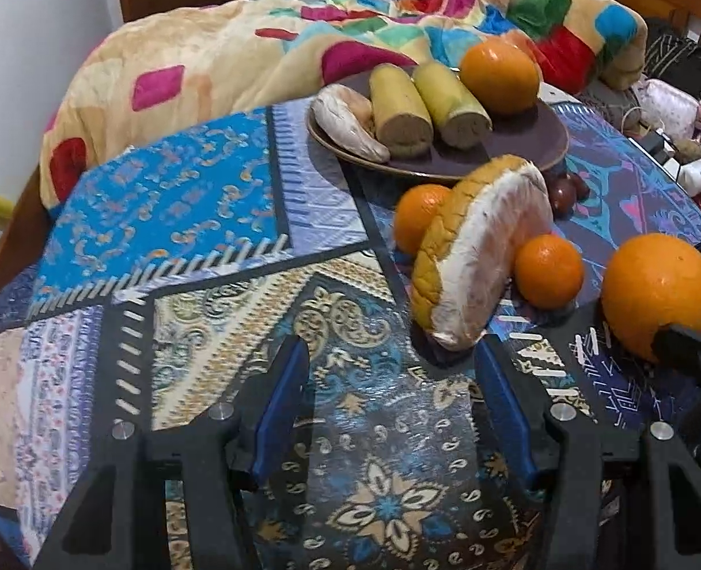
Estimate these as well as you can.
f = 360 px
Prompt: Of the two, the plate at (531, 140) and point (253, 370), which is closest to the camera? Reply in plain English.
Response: In this photo, of the plate at (531, 140) and point (253, 370), the one closer to the camera is point (253, 370).

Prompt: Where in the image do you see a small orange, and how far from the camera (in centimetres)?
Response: (548, 270), 13.2 cm

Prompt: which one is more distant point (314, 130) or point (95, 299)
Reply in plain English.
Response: Of point (314, 130) and point (95, 299), the one with the larger depth is point (314, 130).

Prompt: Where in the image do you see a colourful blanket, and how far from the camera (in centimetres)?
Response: (277, 42), 47.5 cm

